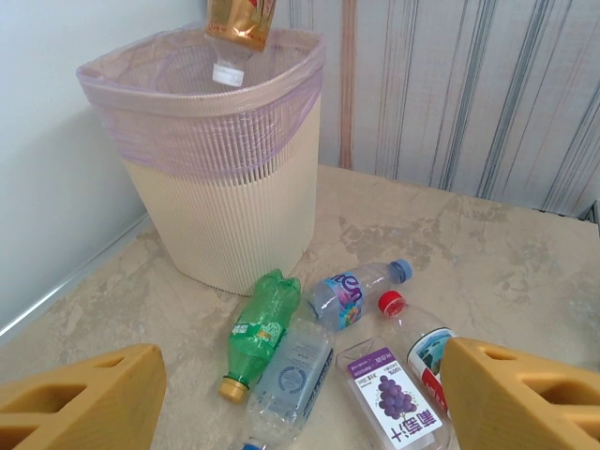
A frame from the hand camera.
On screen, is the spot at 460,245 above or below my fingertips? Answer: above
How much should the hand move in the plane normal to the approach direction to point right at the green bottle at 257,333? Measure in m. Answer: left 0.047 meters, then down 0.224 meters
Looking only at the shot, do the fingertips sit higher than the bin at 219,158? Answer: no
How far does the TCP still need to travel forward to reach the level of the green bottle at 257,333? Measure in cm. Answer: roughly 24.9 centimeters
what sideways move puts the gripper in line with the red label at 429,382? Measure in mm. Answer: right 134 millimeters
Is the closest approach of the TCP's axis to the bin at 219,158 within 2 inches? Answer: no
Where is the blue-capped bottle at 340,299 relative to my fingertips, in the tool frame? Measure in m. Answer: right 0.050 meters, then down 0.202 meters, then forward 0.283 meters
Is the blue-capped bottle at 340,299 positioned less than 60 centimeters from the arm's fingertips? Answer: yes
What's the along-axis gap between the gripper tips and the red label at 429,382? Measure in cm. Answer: roughly 19.4 centimeters
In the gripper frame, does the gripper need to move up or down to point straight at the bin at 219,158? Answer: down
